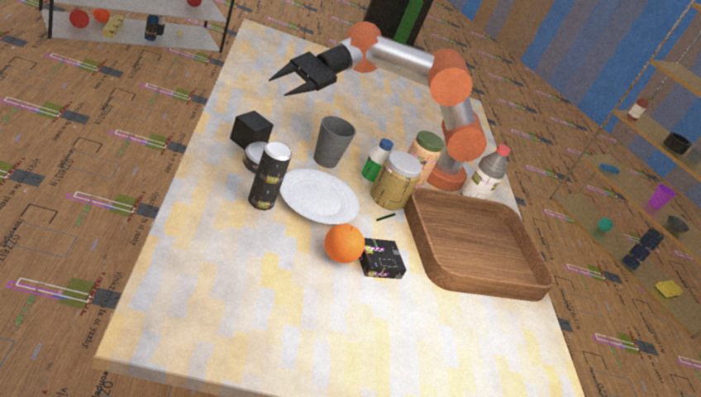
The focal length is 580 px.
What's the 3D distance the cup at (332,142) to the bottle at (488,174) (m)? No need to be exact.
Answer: 0.4 m
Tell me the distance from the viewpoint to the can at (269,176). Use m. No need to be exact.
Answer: 1.1 m
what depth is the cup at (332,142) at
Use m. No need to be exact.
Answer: 1.3 m
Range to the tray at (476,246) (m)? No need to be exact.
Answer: 1.3 m
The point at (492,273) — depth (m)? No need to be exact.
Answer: 1.2 m
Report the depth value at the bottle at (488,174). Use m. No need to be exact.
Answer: 1.4 m
